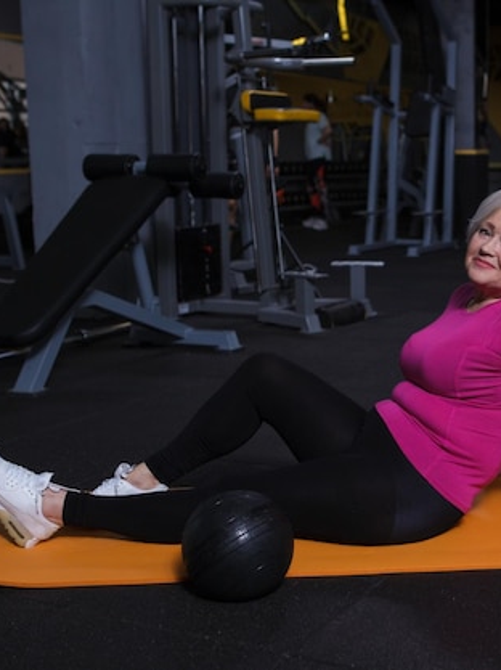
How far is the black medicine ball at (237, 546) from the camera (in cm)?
165.4
